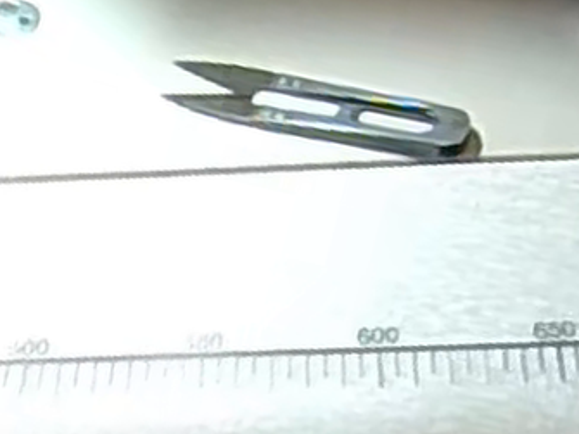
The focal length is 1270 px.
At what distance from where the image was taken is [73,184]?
1.318 ft

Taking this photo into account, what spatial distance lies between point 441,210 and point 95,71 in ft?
0.42

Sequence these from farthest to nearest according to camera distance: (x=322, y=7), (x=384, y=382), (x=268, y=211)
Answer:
(x=322, y=7), (x=268, y=211), (x=384, y=382)

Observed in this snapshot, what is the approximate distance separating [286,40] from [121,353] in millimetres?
131

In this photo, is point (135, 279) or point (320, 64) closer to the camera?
point (135, 279)

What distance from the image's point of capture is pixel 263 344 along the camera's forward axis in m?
0.36

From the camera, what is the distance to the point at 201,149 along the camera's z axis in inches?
16.15

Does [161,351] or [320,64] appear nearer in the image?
[161,351]

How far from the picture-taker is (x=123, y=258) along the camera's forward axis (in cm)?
38.4

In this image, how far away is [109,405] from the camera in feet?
1.17

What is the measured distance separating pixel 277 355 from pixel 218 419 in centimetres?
2.5

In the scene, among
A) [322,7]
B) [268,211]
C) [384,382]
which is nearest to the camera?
[384,382]

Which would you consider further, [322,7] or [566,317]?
[322,7]

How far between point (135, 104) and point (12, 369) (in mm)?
102

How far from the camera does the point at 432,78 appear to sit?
1.386 ft

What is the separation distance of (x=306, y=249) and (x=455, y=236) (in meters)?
0.04

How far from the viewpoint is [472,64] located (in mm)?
425

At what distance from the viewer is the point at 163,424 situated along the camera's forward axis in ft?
1.16

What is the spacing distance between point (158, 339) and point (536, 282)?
0.11 metres

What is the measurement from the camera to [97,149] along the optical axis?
41.0 cm

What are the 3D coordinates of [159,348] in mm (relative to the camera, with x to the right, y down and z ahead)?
(-37, 37, 365)

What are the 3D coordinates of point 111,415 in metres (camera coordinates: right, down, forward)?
(-0.049, 0.055, 0.355)

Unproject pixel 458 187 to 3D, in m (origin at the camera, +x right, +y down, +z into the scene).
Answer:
(0.052, -0.009, 0.393)
